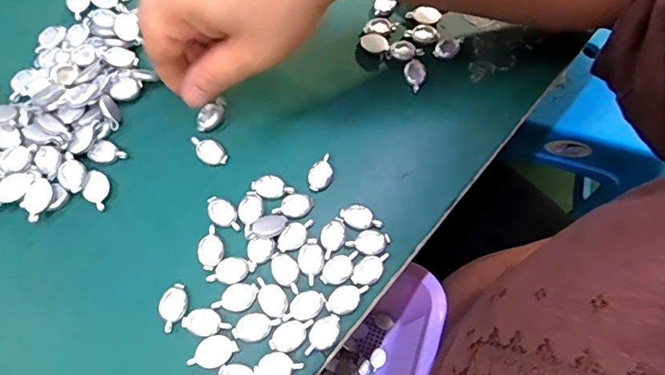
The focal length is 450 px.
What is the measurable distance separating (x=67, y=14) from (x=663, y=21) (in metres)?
0.337

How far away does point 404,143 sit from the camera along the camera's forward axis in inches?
10.95

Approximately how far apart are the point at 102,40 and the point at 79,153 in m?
0.073

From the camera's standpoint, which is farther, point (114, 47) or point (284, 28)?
point (114, 47)

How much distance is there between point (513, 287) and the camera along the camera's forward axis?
0.852 feet

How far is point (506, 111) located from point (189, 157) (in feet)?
0.646

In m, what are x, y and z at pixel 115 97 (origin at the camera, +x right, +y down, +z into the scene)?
(-0.127, -0.053, 0.263)

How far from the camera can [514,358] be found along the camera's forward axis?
227mm

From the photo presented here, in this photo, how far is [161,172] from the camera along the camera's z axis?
25.6cm

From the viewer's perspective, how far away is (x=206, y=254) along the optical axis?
237 millimetres

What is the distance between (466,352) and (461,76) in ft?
0.561

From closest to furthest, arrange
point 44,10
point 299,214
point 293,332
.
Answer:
point 293,332
point 299,214
point 44,10

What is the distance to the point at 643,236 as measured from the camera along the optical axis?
8.22 inches

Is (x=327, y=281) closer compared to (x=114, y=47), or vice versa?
(x=327, y=281)

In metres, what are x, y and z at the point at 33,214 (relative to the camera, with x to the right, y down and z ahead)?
(-0.156, 0.014, 0.233)

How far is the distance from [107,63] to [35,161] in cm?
7.1

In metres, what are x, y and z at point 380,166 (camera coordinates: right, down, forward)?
(0.028, -0.012, 0.271)

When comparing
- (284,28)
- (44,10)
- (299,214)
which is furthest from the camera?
(44,10)

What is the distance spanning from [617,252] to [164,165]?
23.5 cm

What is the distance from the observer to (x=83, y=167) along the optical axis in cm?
24.6

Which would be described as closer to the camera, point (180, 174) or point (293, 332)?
point (293, 332)

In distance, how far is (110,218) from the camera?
0.798 feet

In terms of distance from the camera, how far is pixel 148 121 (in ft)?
0.870
